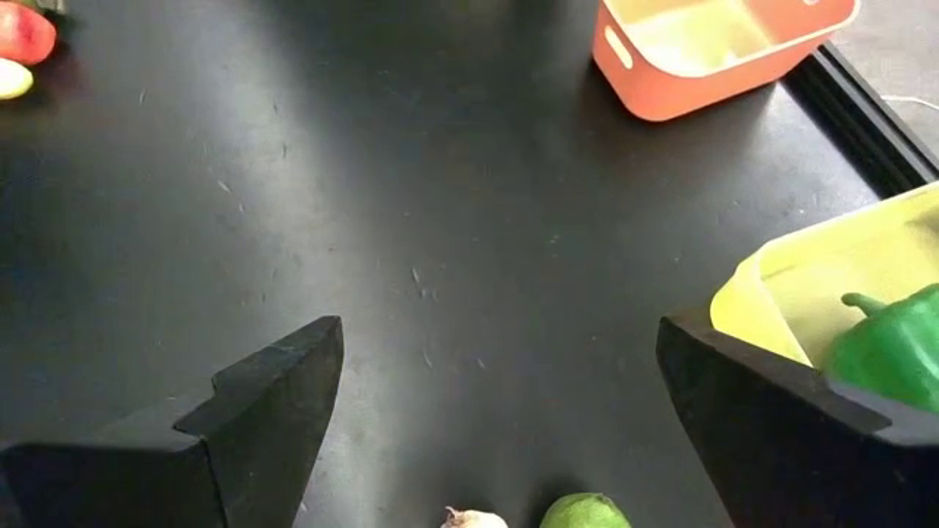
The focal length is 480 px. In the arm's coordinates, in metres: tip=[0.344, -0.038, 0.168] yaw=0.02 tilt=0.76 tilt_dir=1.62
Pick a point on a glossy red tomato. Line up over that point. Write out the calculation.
Glossy red tomato: at (27, 31)
Where the gripper would land: (496, 413)
Offset right in the picture ≈ -0.324 m
Offset up in the picture ≈ 0.254 m
Picture right, in the arm's axes = (cos(yaw), sin(yaw)) = (cos(0.02), sin(0.02)) = (1.000, 0.020)
Picture up, in the arm's axes = (-sin(yaw), cos(yaw)) = (-0.020, 1.000)
Move = offset right * picture right + offset up * picture up = -0.324 * (1.000, 0.020) + 0.254 * (-0.020, 1.000) = (-0.329, 0.248) m
Goal = tip + move = (0.344, -0.038) + (-0.329, 0.248) = (0.015, 0.210) m
Length of the move = sqrt((-0.329)^2 + 0.248^2) = 0.412 m
Lined up before the move (within 0.02 m)? 0.412 >= 0.02, so no
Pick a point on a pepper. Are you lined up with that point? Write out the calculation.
Pepper: at (885, 352)
Where the gripper would land: (496, 413)
Offset right in the picture ≈ 0.185 m
Offset up in the picture ≈ 0.022 m
Picture right, in the arm's axes = (cos(yaw), sin(yaw)) = (cos(0.02), sin(0.02)) = (1.000, 0.020)
Picture up, in the arm's axes = (-sin(yaw), cos(yaw)) = (-0.020, 1.000)
Move = offset right * picture right + offset up * picture up = 0.185 * (1.000, 0.020) + 0.022 * (-0.020, 1.000) = (0.185, 0.026) m
Goal = tip + move = (0.344, -0.038) + (0.185, 0.026) = (0.529, -0.012) m
Length of the move = sqrt(0.185^2 + 0.026^2) = 0.187 m
Lined up (within 0.02 m)? 0.187 >= 0.02, so no
